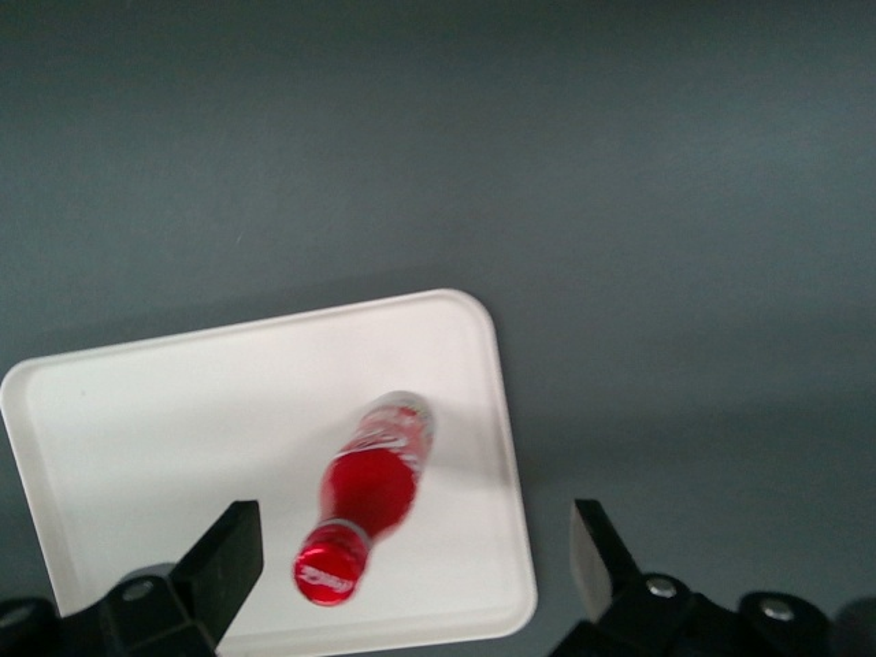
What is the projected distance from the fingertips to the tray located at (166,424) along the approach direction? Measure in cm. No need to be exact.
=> 18 cm more.
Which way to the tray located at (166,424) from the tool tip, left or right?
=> Left, as far as I can tell.
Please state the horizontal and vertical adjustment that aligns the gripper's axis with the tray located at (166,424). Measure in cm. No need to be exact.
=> Move the gripper 17 cm to the left and 3 cm down.
